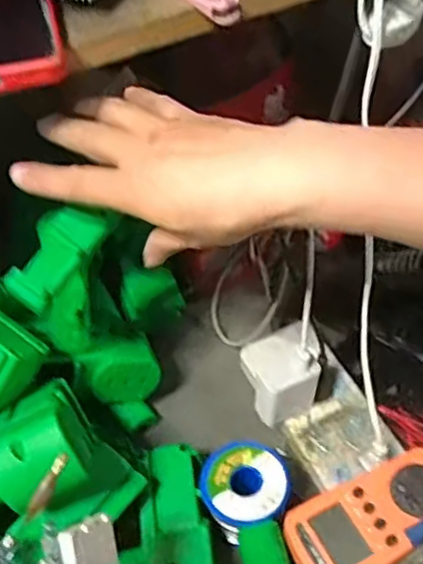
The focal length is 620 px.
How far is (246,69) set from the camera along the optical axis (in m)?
0.590

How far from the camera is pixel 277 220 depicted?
0.317 metres

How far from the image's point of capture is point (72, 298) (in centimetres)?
51.3

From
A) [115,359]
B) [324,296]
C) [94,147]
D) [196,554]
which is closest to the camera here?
[94,147]

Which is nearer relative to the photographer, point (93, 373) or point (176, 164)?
point (176, 164)

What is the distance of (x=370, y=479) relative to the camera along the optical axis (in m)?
0.439

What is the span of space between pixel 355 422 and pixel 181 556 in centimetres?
18.2

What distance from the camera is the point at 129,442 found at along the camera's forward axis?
528mm

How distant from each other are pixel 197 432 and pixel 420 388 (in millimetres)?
206

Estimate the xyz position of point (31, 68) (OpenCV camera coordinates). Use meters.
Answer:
(-0.089, -0.104, 0.338)

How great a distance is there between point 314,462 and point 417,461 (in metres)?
0.084

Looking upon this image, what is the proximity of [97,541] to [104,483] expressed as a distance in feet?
0.322

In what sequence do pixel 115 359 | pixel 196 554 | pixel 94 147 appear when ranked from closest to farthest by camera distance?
pixel 94 147 → pixel 196 554 → pixel 115 359

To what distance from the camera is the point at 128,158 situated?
0.352m

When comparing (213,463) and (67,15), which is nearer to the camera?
(67,15)

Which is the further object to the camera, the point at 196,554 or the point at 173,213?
the point at 196,554

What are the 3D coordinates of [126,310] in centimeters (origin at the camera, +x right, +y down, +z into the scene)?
(-7.8, 2.9, 58.4)

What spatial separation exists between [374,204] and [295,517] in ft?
0.787

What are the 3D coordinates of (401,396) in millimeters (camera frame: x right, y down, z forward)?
(169, 102, 535)

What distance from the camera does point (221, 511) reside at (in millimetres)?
437

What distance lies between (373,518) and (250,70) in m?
0.400

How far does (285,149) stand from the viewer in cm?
31.1

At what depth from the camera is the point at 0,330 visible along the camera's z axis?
1.421 ft
